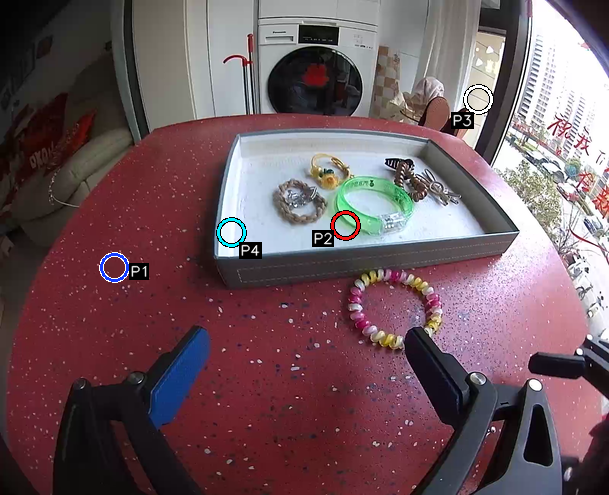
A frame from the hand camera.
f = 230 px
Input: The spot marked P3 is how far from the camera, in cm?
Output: roughly 228.7 cm
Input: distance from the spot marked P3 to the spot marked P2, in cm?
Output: roughly 421.4 cm
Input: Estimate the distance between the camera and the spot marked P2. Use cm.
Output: roughly 20.6 cm
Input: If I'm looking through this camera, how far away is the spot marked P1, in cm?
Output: roughly 17.3 cm
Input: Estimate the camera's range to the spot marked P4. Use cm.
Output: roughly 19.1 cm
